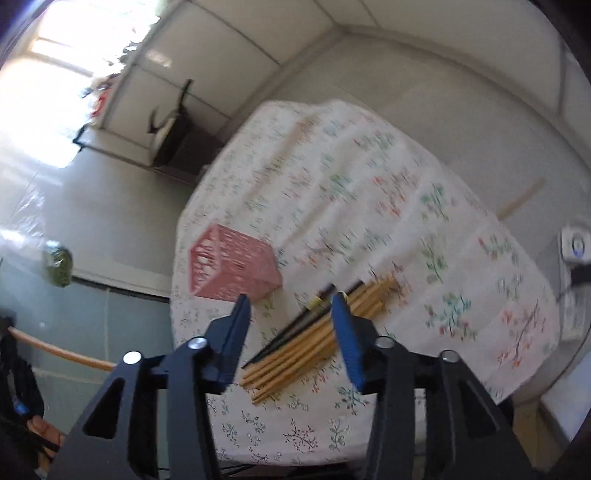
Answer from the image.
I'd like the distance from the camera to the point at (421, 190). approximately 20.6 cm
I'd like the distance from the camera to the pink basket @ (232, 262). approximately 25.0 cm
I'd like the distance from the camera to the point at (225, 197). approximately 45.4 cm
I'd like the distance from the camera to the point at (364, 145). approximately 26.9 cm
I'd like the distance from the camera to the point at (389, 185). approximately 23.3 cm
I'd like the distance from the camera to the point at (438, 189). approximately 19.3 cm
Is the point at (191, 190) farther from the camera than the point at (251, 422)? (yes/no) yes
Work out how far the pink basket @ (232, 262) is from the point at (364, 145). approximately 22.2 cm
